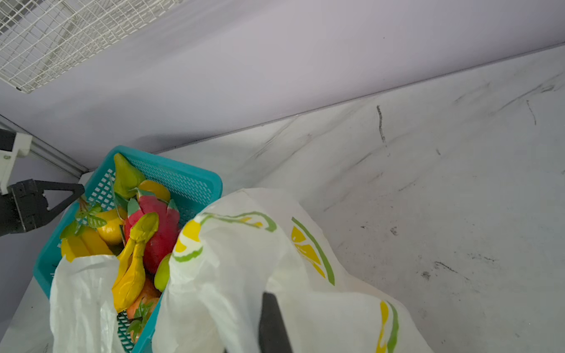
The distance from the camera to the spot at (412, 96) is 0.453 m.
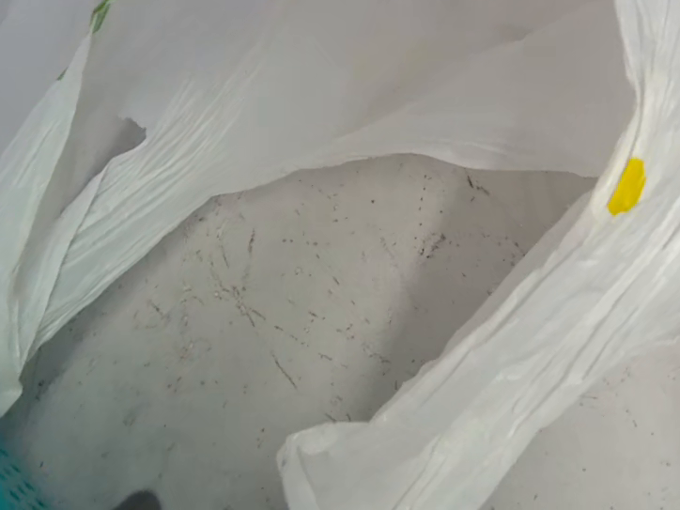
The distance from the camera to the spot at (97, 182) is 0.277 m.
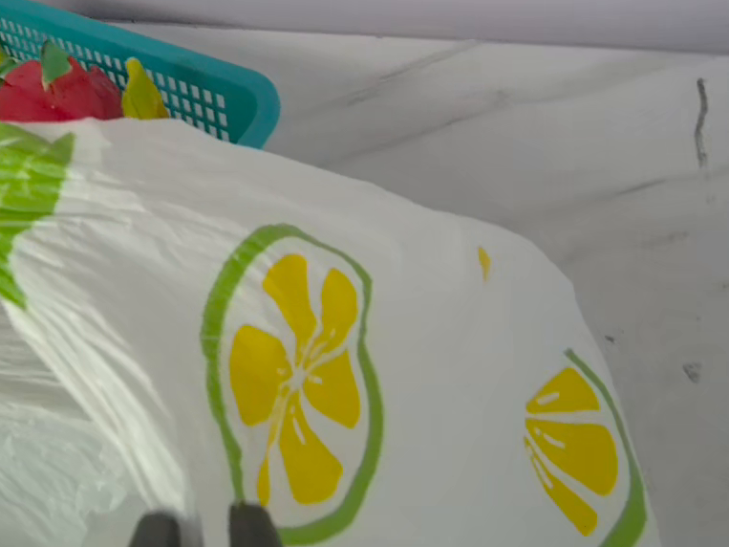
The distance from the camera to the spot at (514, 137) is 0.473 m.
